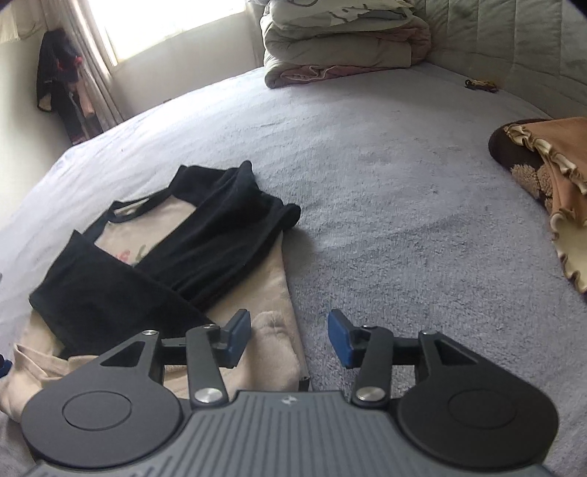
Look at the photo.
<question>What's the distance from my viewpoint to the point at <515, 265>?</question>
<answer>15.9 centimeters.</answer>
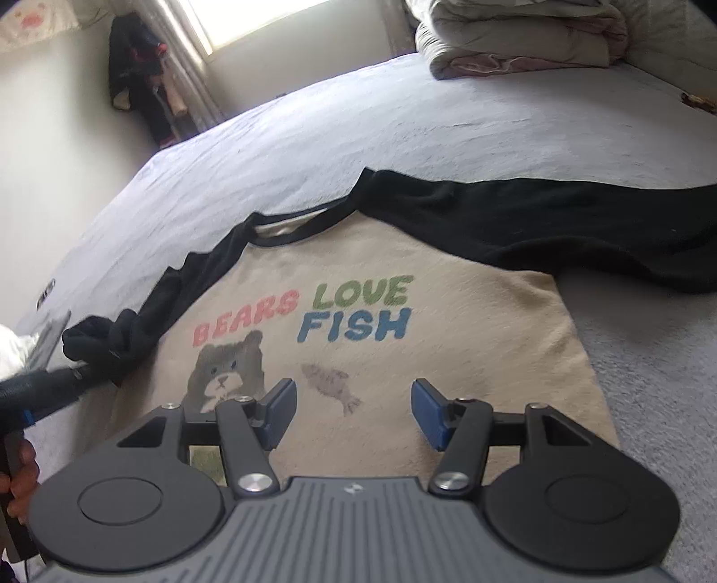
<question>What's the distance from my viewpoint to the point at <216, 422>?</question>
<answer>8.4 centimeters.</answer>
